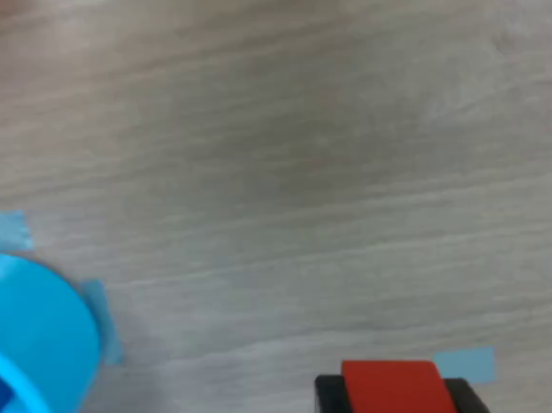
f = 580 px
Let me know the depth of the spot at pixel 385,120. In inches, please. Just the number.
9.3
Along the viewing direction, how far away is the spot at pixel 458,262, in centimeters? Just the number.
25.5
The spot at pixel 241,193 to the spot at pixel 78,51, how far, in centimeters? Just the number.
8.4
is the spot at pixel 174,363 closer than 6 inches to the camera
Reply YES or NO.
NO
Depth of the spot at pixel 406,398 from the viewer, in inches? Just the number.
5.8
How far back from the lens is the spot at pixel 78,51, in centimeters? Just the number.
22.8
